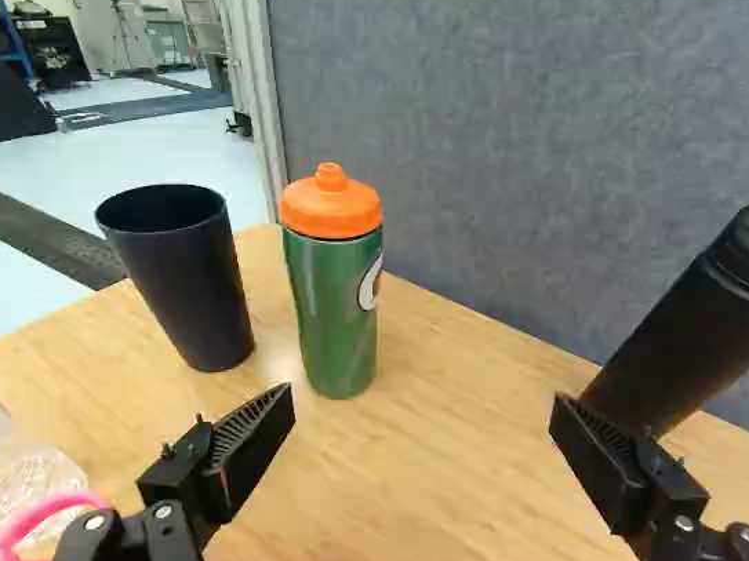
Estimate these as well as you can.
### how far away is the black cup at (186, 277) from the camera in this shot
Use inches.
The camera is 10.5 in from the black cup at (186, 277).

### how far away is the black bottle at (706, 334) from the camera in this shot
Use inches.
The camera is 8.6 in from the black bottle at (706, 334).

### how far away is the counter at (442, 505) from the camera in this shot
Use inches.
The camera is 11.2 in from the counter at (442, 505).

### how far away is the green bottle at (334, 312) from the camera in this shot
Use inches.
The camera is 10.3 in from the green bottle at (334, 312).

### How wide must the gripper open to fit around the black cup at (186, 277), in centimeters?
About 8.7 cm across.

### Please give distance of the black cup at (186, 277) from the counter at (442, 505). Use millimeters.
About 287 mm.

